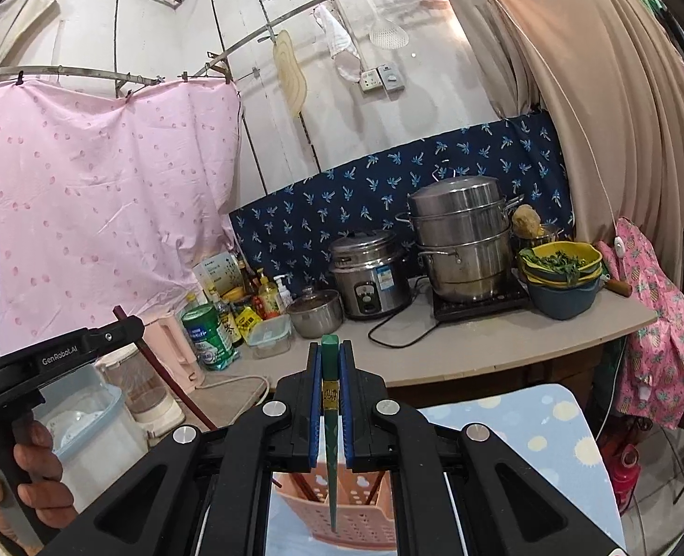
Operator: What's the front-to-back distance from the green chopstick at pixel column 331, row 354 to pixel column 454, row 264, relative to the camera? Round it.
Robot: 61 centimetres.
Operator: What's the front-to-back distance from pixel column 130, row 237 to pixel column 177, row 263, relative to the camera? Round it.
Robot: 23 centimetres.
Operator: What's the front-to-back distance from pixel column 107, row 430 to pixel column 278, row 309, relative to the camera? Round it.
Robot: 79 centimetres.
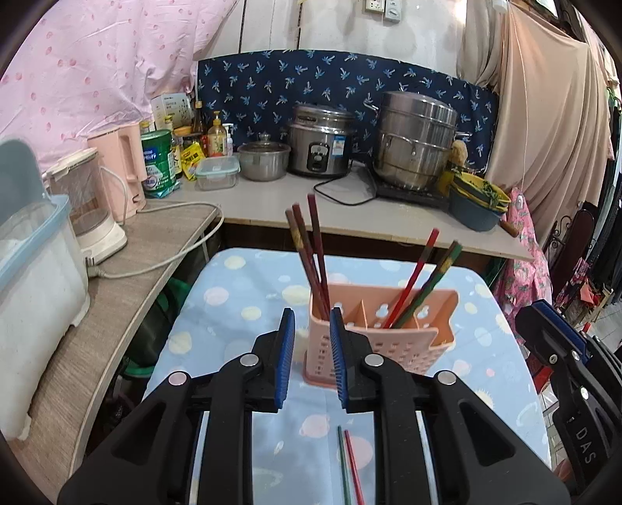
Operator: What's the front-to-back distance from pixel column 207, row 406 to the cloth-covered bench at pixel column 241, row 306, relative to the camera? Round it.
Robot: 34 centimetres.
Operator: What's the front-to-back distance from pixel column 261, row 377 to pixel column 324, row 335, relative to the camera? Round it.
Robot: 16 centimetres.
